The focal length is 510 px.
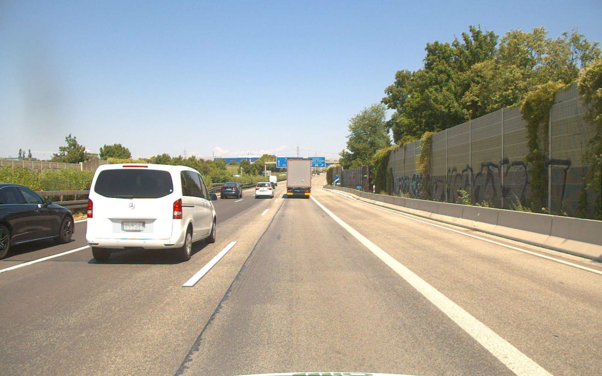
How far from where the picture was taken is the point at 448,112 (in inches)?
1399

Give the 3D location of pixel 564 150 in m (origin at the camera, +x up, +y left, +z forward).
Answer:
(1.07, -8.41, 16.47)

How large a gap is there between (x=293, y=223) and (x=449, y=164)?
1296 centimetres

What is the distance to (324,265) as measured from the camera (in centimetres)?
959

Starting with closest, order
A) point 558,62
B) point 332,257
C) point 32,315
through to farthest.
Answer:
point 32,315 < point 332,257 < point 558,62

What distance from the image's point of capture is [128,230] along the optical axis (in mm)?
7950

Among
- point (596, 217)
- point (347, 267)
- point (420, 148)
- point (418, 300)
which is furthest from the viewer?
point (420, 148)

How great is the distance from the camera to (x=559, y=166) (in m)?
16.8

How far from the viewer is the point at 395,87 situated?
5270 cm

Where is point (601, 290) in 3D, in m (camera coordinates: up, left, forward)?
(-1.51, -4.41, 7.55)

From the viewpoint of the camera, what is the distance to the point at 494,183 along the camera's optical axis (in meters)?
22.4

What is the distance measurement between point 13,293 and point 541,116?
54.7 feet

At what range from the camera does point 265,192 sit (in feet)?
164

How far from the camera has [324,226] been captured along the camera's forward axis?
18546 millimetres

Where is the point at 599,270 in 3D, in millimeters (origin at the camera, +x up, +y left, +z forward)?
(-1510, -5437, 9362)

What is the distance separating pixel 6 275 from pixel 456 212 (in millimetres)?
17242

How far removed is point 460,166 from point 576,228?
14.9 metres

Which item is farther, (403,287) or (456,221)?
(456,221)

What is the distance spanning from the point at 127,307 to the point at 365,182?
52.8 meters

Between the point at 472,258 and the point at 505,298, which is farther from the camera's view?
the point at 472,258

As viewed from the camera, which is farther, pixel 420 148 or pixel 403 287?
pixel 420 148

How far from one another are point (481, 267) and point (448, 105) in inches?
1070

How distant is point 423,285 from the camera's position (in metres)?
7.75
